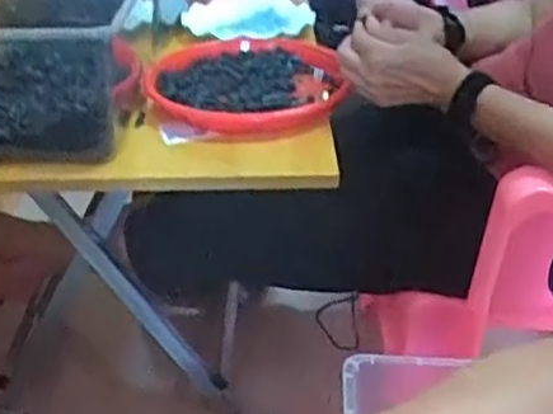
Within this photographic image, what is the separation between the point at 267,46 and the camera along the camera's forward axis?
98.1 centimetres

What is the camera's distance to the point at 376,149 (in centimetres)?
87.3

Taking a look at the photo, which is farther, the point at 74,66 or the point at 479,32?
the point at 479,32

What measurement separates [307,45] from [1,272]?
1.939 ft

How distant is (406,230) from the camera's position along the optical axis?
40.00 inches

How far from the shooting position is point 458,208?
93.3 cm

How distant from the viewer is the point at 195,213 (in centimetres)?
114.2

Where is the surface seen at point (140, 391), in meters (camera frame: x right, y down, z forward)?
(-0.230, 0.312, 1.269)

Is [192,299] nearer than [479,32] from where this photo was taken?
No

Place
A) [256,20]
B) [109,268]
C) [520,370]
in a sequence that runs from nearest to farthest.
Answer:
[520,370] < [109,268] < [256,20]

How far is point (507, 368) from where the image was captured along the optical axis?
0.32 metres

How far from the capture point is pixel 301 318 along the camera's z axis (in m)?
1.24

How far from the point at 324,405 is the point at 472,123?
714 millimetres

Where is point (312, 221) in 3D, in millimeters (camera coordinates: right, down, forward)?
(49, 20, 1052)

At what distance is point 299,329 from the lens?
49.36 inches

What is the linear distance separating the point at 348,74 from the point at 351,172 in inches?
6.78

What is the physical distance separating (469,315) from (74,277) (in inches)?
24.59

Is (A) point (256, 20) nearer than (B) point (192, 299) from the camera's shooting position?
Yes

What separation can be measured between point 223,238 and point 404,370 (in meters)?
0.51

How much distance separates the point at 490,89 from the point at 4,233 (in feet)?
2.52

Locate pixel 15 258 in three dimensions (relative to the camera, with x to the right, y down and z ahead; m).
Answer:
(-0.404, 0.080, 1.160)

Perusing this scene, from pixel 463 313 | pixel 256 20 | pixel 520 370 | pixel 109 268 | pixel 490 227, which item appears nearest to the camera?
pixel 520 370

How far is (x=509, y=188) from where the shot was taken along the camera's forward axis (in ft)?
2.29
